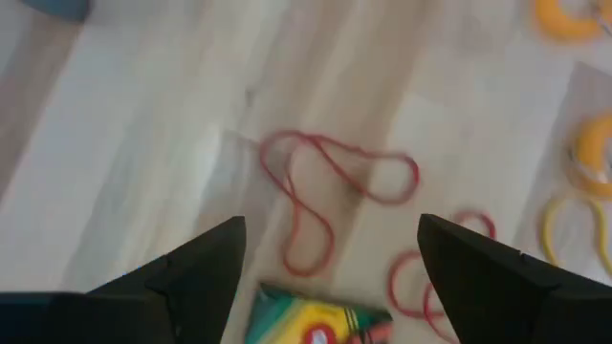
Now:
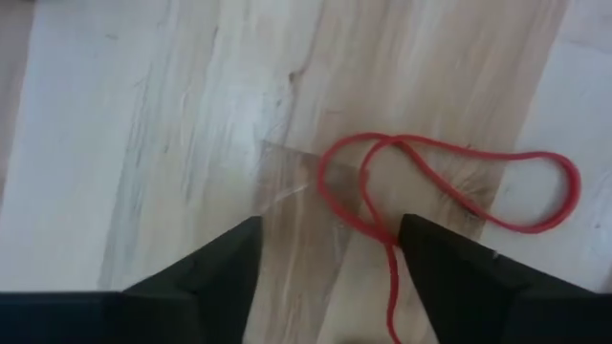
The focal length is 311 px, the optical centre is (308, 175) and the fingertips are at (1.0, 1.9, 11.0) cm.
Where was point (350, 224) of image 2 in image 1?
[277, 190]
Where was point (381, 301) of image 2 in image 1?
[284, 237]
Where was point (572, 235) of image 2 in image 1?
[415, 206]
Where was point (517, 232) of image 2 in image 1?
[384, 204]
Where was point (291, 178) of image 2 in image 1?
[241, 156]
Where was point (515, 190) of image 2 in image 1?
[383, 177]
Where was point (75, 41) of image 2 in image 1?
[106, 53]
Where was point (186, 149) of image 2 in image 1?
[170, 134]
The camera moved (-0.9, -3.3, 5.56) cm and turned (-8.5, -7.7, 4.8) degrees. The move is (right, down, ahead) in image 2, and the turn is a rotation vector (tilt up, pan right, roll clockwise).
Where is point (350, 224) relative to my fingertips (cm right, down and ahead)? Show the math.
In image 1: (277, 190)
Lens distortion: small
With the camera's turn undone = (277, 190) rotated by (8.5, 7.7, -4.8) degrees = (318, 145)
Parallax in y = 145 - 224 = -79 px
Pixels from centre = 145 - 175 = -30 px
Depth = (focal length × move down - pixels from centre × move ahead) / parallax = (311 × (-3.3) - (-30) × 5.56) / (-79) = (-1026.3 - (-166.8)) / (-79) = -859.5 / (-79) = 10.9 cm
Right of the camera = (x - centre x) × depth / focal length = (350 - 308) × 10.9 / 311 = 1.5 cm
Down from the camera = (y - centre y) × depth / focal length = (224 - 175) × 10.9 / 311 = 1.7 cm
From the fingertips = (right, down, depth) - fingertips = (1.5, 1.7, 10.9) - (1.0, 1.9, 11.0) = (0.5, -0.2, -0.1) cm
Would the fingertips close on that exact spot? yes
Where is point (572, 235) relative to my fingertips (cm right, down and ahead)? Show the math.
In image 1: (415, 206)
Lens distortion: small
With the camera's turn undone = (415, 206) rotated by (8.5, 7.7, -4.8) degrees = (465, 149)
Parallax in x = 465 - 572 = -107 px
Pixels from centre = 465 - 308 = 157 px
Depth = (focal length × move right - pixels from centre × move ahead) / parallax = (311 × (-0.9) - 157 × 5.56) / (-107) = (-279.9 - 872.92) / (-107) = -1152.82 / (-107) = 10.8 cm
Right of the camera = (x - centre x) × depth / focal length = (572 - 308) × 10.8 / 311 = 9.2 cm
Down from the camera = (y - centre y) × depth / focal length = (235 - 175) × 10.8 / 311 = 2.1 cm
From the fingertips = (right, down, depth) - fingertips = (9.2, 2.1, 10.8) - (1.0, 1.9, 11.0) = (8.2, 0.2, -0.2) cm
Would the fingertips close on that exact spot? no
